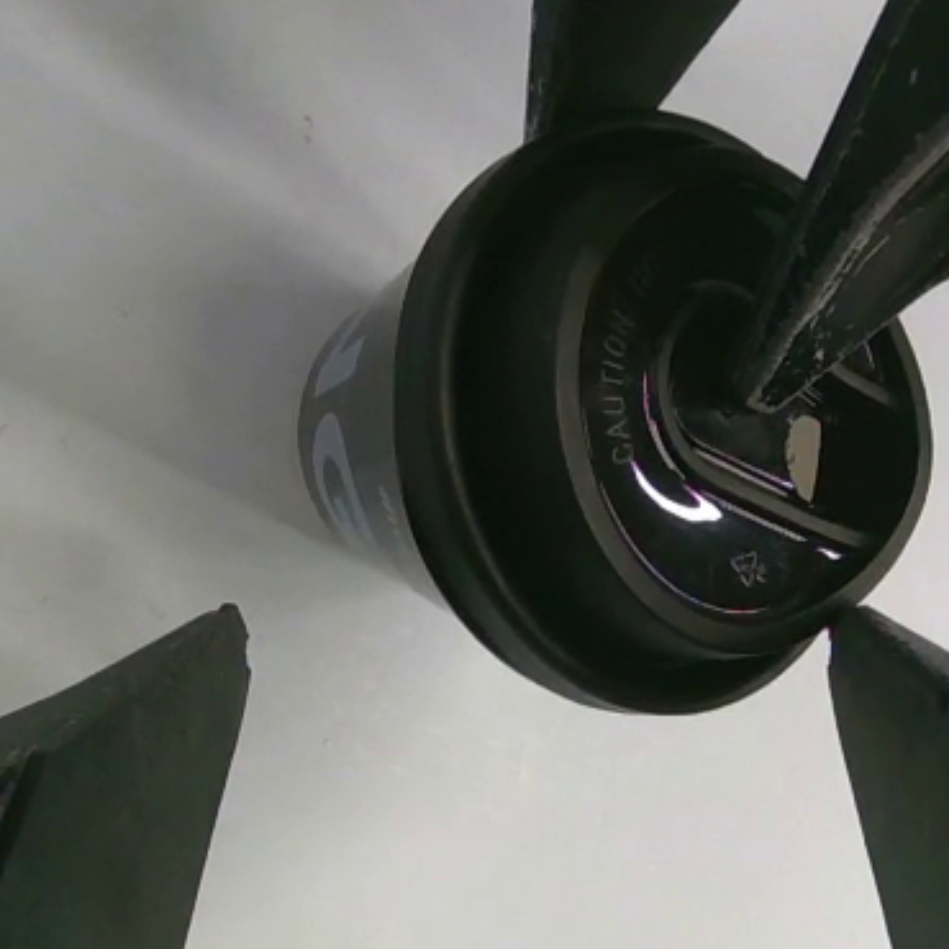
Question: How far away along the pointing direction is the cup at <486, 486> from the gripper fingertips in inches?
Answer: Around 0.2 inches to go.

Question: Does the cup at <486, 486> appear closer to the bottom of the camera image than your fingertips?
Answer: No.

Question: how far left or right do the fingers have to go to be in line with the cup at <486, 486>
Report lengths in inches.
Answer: Estimate: 0.2 inches left.

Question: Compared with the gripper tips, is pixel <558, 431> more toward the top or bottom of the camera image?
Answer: Pixel <558, 431> is closer to the top edge than the gripper tips.

